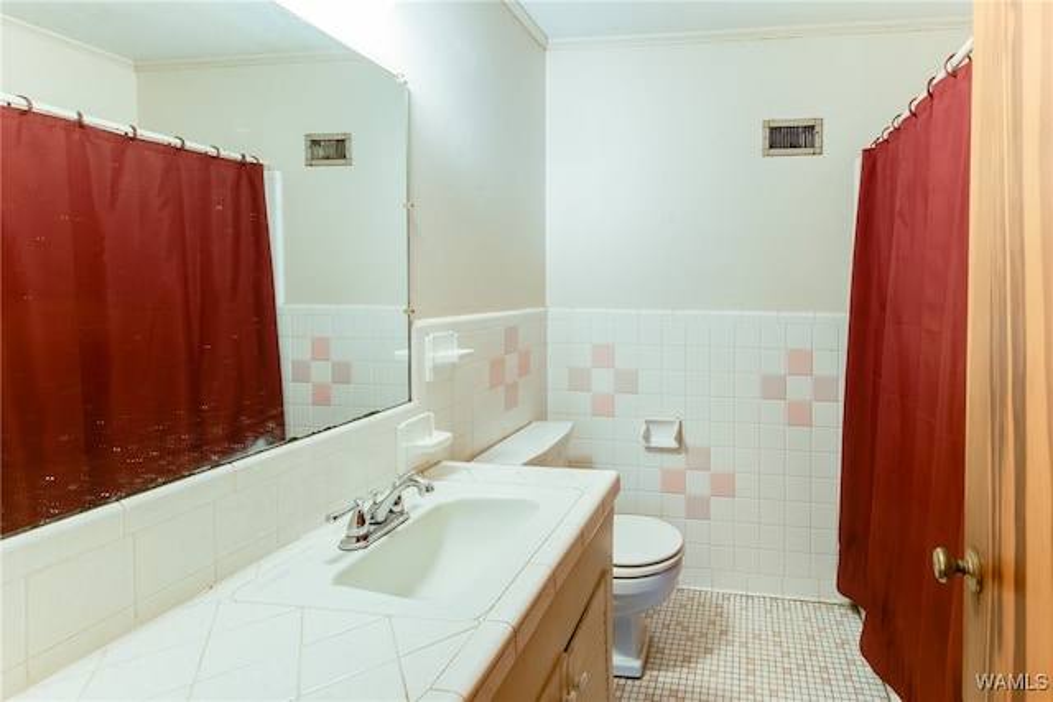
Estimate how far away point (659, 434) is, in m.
2.87
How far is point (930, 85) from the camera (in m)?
1.61
